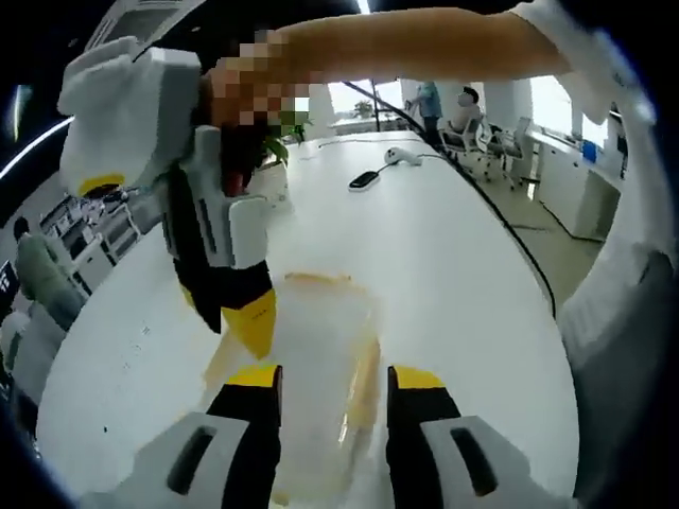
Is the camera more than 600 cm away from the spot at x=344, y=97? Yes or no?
no
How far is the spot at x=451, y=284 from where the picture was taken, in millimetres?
252 mm
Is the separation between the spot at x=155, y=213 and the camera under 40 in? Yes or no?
no
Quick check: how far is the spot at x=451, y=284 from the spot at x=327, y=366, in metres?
0.176 m
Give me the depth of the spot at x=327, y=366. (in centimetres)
20.5 cm
